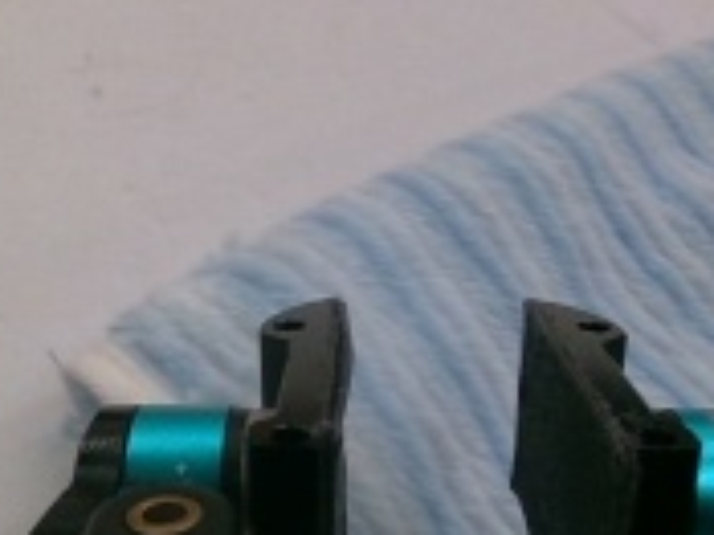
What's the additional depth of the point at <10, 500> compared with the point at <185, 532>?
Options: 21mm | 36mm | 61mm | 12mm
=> 61mm
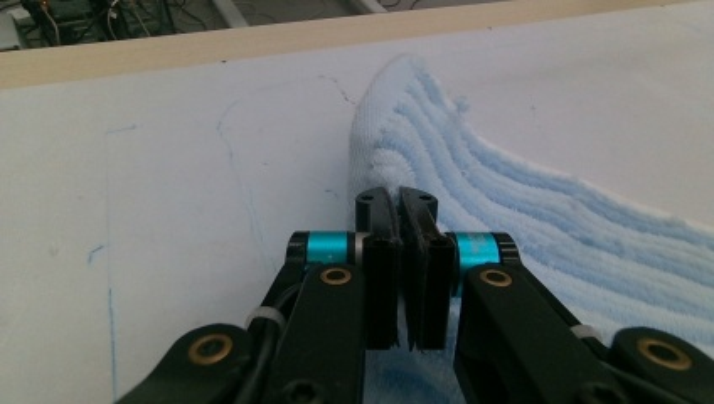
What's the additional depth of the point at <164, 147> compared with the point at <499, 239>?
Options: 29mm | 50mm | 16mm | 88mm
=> 88mm
